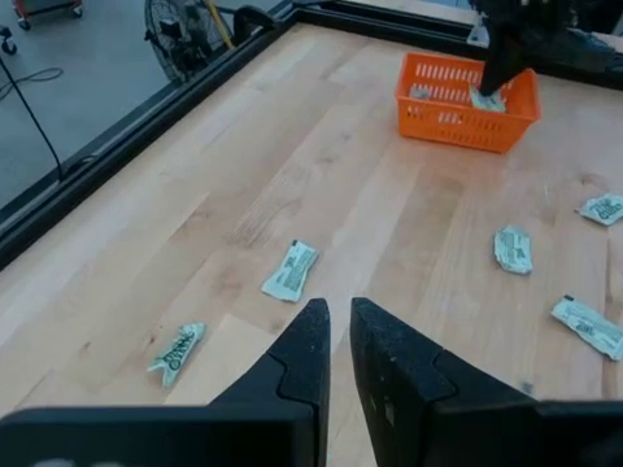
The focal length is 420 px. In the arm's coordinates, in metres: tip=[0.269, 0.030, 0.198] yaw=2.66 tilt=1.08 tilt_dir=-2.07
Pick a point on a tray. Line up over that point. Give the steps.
Tray: at (465, 110)
Spot straight below the gripper: below the image
Offset right in the image ≈ 0.170 m
Offset up in the image ≈ 0.333 m
Image right, in the arm's axes = (cos(yaw), sin(yaw)) = (cos(2.66), sin(2.66)) = (-0.886, 0.463)
Image up, in the arm's axes = (-sin(yaw), cos(yaw)) = (-0.463, -0.886)
Move = offset right · image right + offset up · image up = 0.170 · (-0.886, 0.463) + 0.333 · (-0.463, -0.886) = (-0.305, -0.216) m
Goal = tip + move = (0.269, 0.030) + (-0.305, -0.216) = (-0.036, -0.186) m
Length of the move = √((-0.305)² + (-0.216)²) = 0.374 m
Lined up already (within 0.02 m)? 0.374 ≥ 0.02, so no
